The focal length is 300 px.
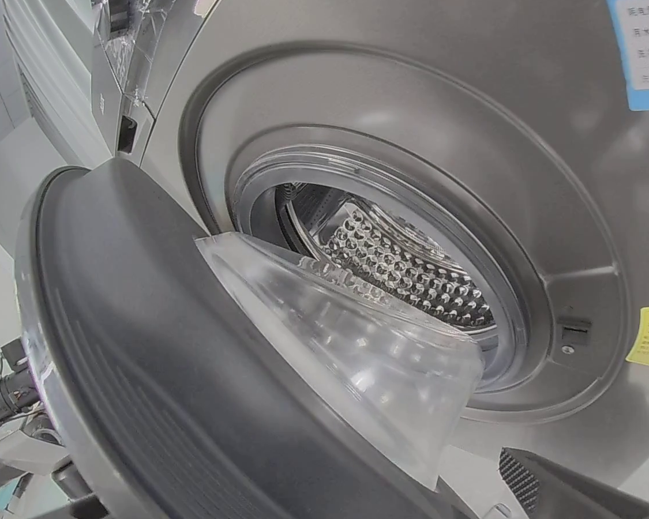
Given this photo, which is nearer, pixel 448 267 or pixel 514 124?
pixel 514 124

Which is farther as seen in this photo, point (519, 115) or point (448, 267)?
point (448, 267)

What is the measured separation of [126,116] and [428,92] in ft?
1.00

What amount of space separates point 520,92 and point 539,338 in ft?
0.52

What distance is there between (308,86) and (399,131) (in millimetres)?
52

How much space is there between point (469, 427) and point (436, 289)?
0.23 metres

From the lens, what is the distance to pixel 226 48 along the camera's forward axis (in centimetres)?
14.7

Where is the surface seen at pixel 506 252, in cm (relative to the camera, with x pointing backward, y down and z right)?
(-14.6, -0.6, 9.8)

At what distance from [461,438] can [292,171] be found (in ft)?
1.66

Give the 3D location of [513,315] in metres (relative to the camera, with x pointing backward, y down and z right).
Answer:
(-0.166, 0.033, 0.119)

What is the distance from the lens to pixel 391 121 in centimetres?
13.4

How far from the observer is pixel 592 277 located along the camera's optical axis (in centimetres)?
11.2

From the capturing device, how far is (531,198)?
11.3 cm

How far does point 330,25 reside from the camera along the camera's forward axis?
0.11m

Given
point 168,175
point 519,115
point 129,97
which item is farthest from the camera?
point 168,175

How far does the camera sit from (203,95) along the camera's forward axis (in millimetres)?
192

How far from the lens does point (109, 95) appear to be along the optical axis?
254mm

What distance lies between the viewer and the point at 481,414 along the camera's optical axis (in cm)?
30.3

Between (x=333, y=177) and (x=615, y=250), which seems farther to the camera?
(x=333, y=177)

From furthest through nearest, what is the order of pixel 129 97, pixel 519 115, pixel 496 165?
pixel 129 97 → pixel 496 165 → pixel 519 115

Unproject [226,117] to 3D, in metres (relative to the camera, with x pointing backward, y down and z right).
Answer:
(-0.205, -0.102, -0.071)

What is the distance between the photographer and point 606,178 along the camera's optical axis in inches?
3.17

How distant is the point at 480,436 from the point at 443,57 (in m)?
0.47
